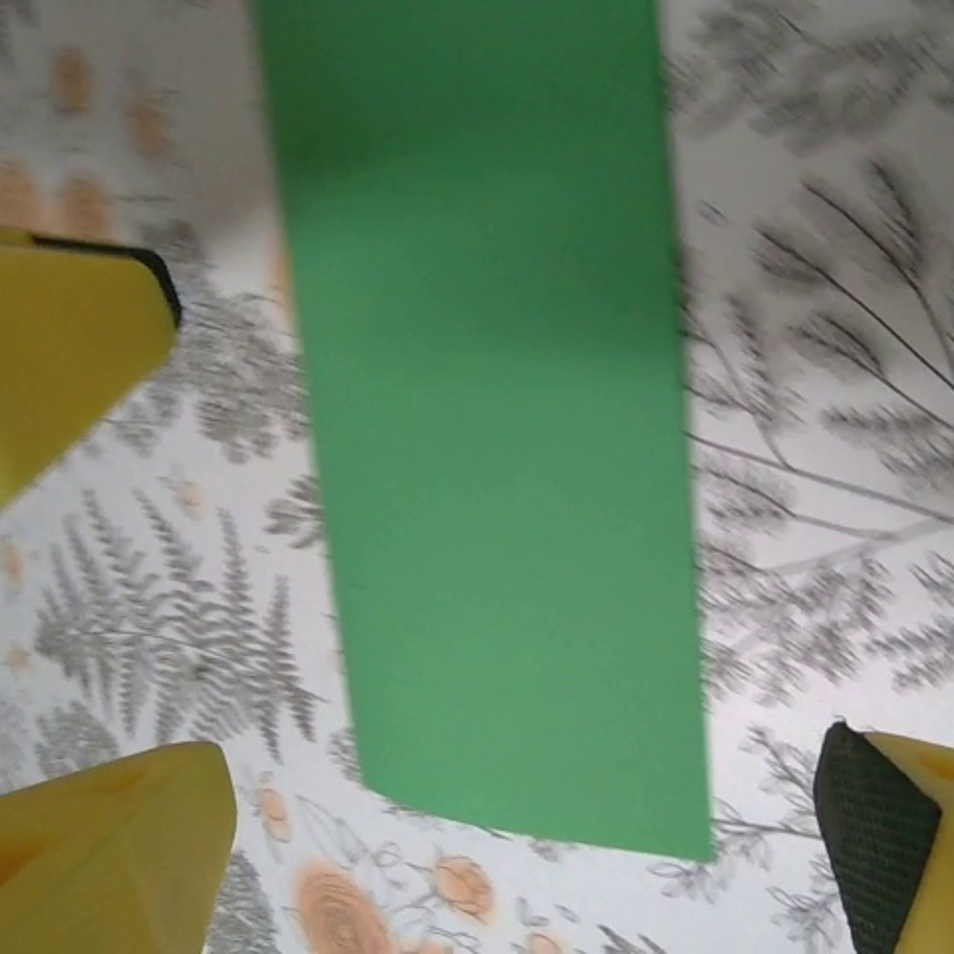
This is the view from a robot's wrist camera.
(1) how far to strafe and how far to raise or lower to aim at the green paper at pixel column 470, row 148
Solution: 1.1cm left, 6.6cm up
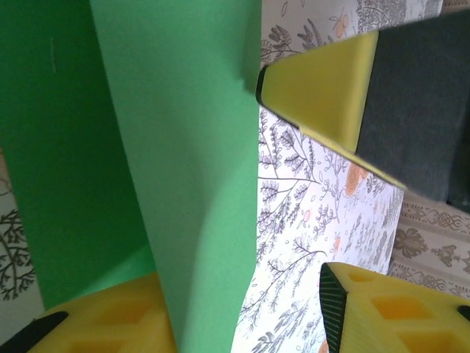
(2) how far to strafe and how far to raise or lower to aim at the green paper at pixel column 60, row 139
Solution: 5.2cm left, 4.3cm up
